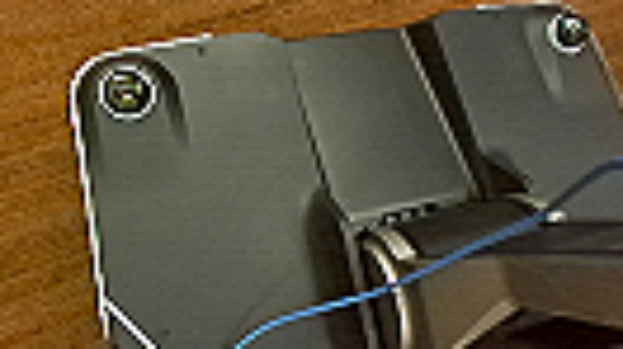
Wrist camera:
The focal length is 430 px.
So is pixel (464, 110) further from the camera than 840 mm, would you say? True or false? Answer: False.
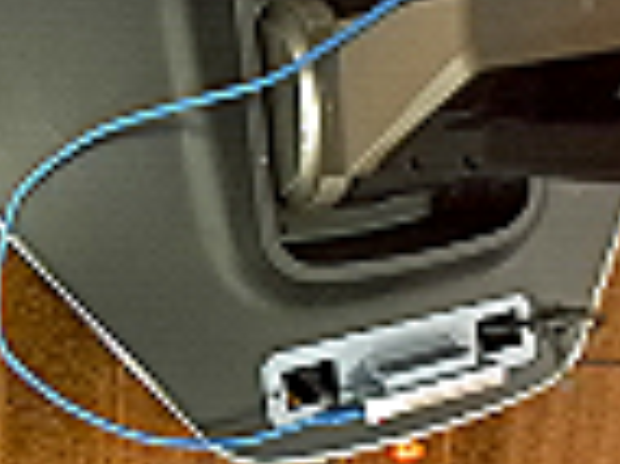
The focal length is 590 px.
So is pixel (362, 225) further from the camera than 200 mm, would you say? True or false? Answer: True.
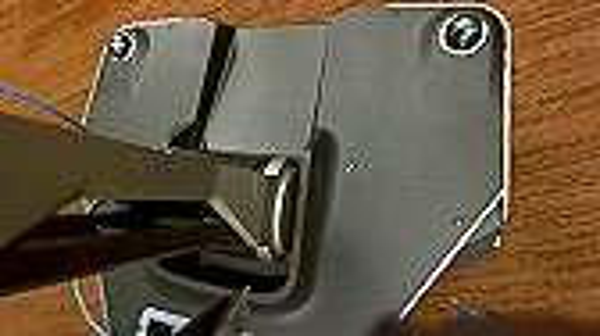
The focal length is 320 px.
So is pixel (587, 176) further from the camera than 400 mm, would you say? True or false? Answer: True.
